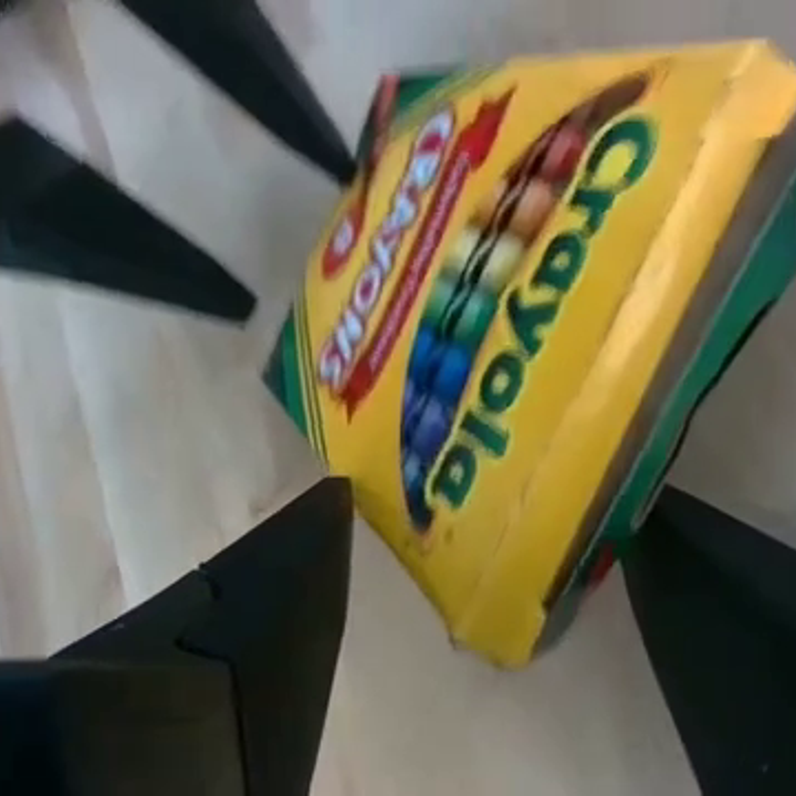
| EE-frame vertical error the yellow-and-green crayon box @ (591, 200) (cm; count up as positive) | +4.8 |
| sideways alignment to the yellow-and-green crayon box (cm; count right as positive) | +0.7 |
